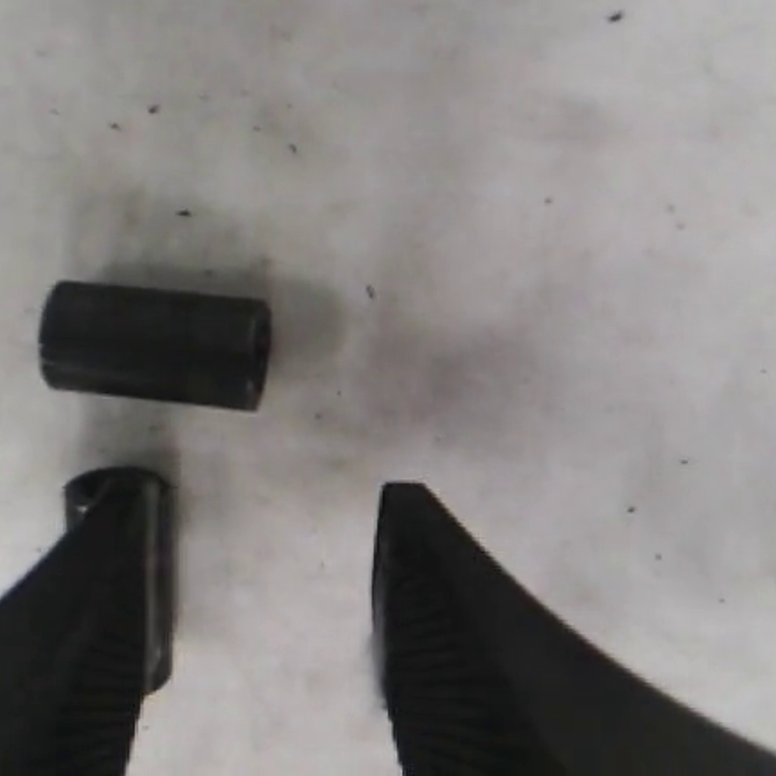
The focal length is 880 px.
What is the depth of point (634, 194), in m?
0.137
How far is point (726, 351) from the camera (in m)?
0.139
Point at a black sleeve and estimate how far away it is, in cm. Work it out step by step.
Position in the image: (153, 347)
Endpoints: (41, 331), (267, 356)
Apparent span = √((267 - 41)² + (356 - 331)²) = 227 px
Real span ≈ 3.6 cm
Distance = focal length × real span / apparent span = 880 × 3.6 / 227 = 14.0 cm
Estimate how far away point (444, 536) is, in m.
0.099
